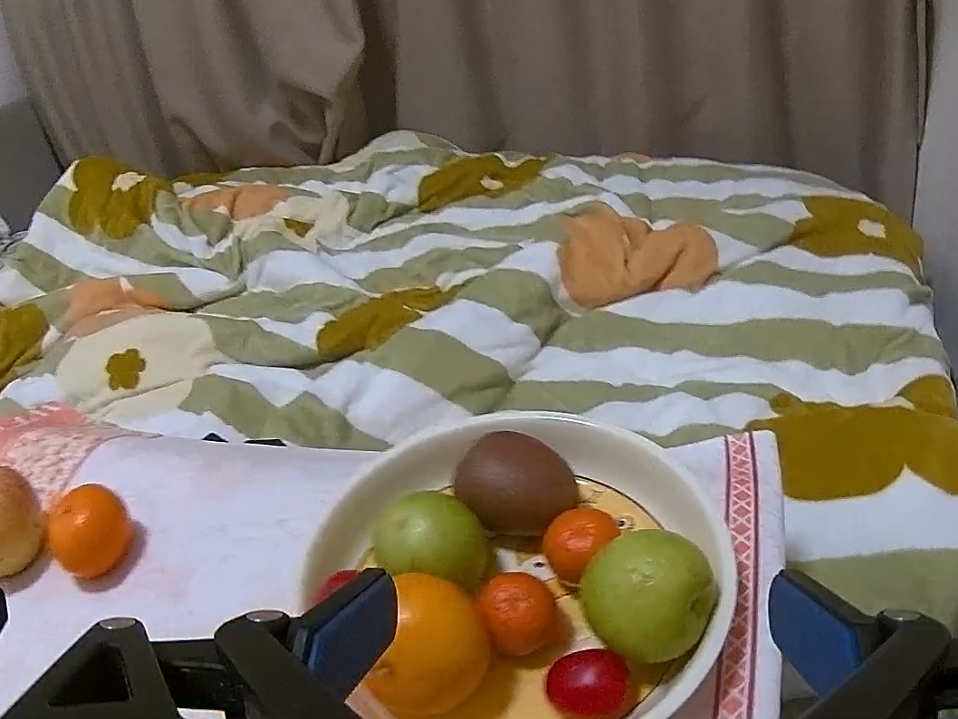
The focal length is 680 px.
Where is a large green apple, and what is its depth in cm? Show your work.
Position in the image: (646, 590)
Edges: (618, 653), (677, 534)
Span in the image = √((677 − 618)² + (653 − 534)²) = 133 px
Real span ≈ 5.3 cm
Distance from the camera = focal length × real span ÷ span in the image = 680 × 5.3 ÷ 133 = 27.1 cm
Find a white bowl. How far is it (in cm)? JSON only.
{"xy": [611, 455], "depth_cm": 35.0}
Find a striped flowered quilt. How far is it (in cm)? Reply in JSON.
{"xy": [365, 301], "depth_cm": 87.6}
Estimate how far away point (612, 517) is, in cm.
30.8
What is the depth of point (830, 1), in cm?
106.1
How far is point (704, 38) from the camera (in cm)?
116.4
